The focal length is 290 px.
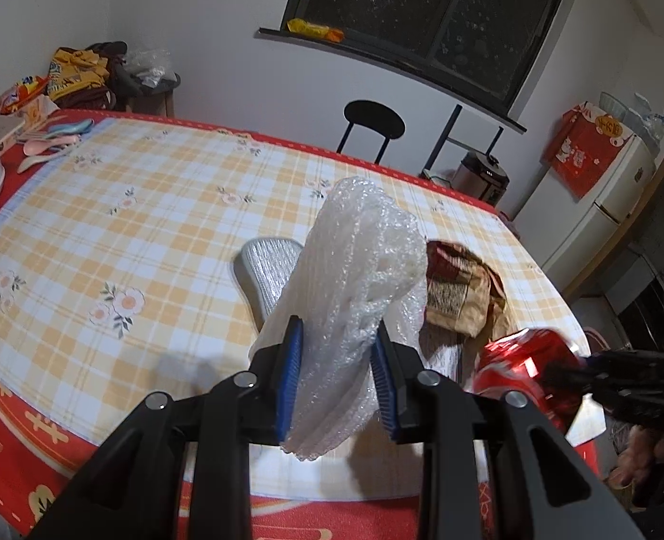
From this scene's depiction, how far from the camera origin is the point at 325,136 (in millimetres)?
1350

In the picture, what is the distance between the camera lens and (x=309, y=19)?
974mm

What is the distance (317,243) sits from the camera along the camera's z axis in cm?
11.1

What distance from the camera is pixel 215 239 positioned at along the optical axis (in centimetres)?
36.5

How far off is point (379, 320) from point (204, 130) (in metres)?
0.623

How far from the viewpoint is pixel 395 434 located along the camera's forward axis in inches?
2.61

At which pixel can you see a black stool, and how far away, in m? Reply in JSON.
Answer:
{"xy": [373, 123], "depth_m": 1.021}

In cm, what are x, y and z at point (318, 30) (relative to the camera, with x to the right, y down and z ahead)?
(-5.9, -100.6, 93.4)

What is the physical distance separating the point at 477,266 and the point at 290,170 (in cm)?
38.8

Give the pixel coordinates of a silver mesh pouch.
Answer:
[268, 271]

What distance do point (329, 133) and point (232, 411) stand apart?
1461mm

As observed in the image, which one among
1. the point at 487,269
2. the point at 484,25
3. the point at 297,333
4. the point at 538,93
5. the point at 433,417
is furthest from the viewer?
the point at 538,93

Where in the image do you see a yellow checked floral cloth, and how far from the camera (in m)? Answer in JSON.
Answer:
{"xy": [121, 214], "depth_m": 0.337}

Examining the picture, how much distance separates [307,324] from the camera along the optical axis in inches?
4.24

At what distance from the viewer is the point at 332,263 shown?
0.104 m

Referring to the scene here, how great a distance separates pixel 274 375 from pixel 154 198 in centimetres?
41.2

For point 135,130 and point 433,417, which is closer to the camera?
point 433,417

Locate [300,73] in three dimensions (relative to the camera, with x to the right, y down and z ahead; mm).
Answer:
(-142, -868, 1090)

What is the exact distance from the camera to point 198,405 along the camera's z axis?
0.070 metres
